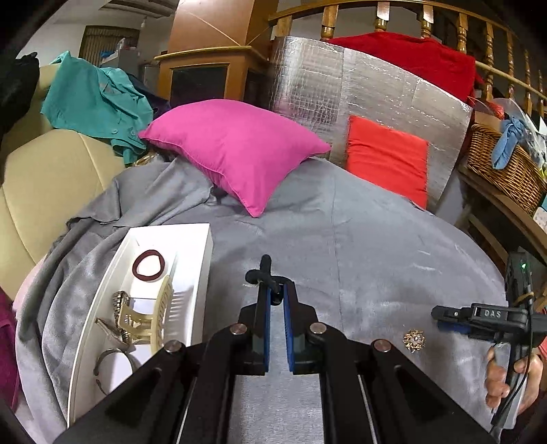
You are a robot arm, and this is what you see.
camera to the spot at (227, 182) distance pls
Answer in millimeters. About 401 mm.
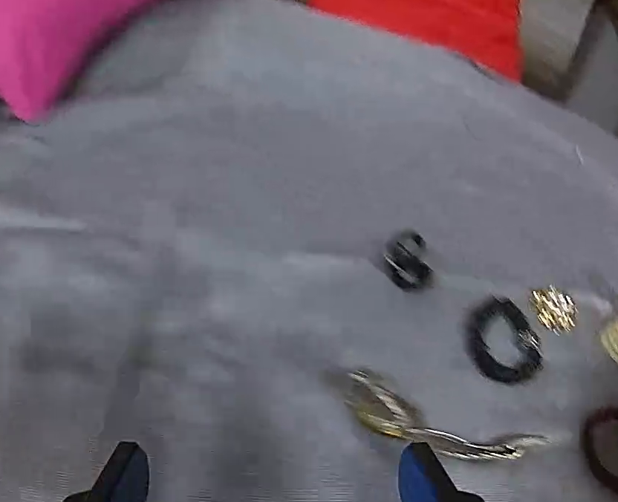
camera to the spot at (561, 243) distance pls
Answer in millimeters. About 356 mm.
